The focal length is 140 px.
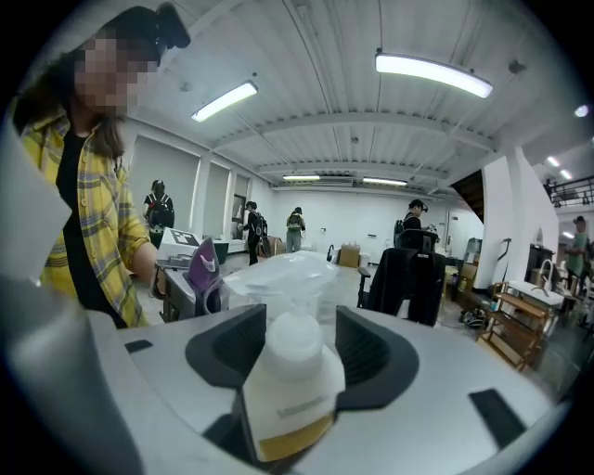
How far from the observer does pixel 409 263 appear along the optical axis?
2.568 feet

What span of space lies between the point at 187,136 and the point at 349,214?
512.5cm

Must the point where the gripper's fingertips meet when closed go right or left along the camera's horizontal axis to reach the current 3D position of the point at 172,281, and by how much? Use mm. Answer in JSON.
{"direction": "left", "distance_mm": 157}

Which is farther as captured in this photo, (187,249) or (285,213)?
(285,213)

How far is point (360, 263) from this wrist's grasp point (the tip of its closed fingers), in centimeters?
479.9

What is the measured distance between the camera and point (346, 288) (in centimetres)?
271.0

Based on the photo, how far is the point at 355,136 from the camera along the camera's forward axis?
90.50 inches

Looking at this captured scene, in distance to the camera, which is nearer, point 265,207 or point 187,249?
point 187,249

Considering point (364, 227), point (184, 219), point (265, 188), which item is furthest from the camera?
point (265, 188)

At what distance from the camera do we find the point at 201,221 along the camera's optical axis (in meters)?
3.35

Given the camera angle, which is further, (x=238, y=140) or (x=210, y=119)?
(x=238, y=140)

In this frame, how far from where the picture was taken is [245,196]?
185.80 inches

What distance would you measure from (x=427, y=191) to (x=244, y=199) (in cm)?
621.1

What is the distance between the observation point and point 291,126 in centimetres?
206.6

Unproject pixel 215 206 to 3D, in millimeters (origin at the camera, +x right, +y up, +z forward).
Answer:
(-2528, 957, 3784)

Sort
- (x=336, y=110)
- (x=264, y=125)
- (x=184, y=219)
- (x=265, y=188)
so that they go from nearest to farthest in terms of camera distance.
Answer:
(x=336, y=110)
(x=264, y=125)
(x=184, y=219)
(x=265, y=188)

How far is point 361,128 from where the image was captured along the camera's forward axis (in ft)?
6.64

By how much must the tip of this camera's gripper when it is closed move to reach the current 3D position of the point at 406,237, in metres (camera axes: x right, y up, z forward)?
(0.759, 0.062, 0.752)

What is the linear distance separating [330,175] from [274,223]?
9.687 ft

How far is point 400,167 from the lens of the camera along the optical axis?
2.91 m

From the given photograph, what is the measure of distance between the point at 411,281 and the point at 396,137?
2713 millimetres

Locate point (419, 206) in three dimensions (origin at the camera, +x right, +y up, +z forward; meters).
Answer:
(1.837, 0.489, 1.737)

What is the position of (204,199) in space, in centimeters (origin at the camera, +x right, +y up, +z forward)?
(-258.2, 103.9, 329.9)

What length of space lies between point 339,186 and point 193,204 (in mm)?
4510

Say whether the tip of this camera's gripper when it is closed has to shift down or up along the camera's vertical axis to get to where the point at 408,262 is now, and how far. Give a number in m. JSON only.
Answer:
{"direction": "down", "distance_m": 0.103}

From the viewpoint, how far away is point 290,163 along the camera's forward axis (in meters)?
3.74

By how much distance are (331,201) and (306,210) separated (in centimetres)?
99.3
